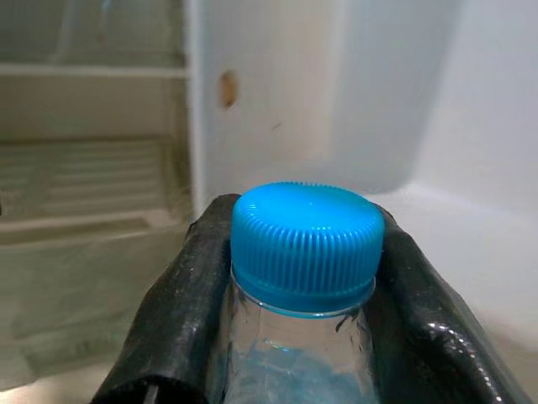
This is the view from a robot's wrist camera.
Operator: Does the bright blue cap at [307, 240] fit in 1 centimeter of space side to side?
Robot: No.
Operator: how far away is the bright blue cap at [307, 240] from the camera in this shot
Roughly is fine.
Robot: The camera is 6 centimeters from the bright blue cap at [307, 240].
